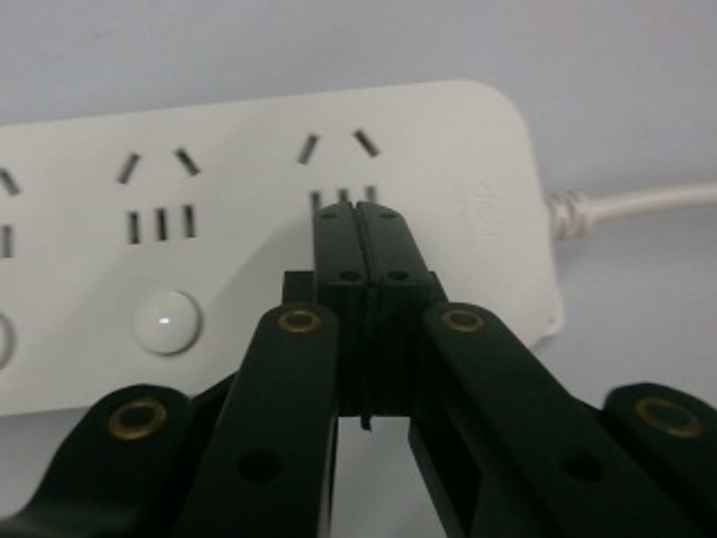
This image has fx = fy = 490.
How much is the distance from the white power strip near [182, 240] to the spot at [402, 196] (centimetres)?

5.3 centimeters

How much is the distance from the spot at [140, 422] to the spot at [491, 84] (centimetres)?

14.3 centimeters

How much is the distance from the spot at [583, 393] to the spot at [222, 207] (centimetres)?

11.3 centimeters

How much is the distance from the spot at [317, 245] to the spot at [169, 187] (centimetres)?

4.6 centimeters

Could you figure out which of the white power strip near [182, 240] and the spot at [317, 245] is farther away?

the white power strip near [182, 240]

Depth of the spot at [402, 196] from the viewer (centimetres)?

11.6 centimeters

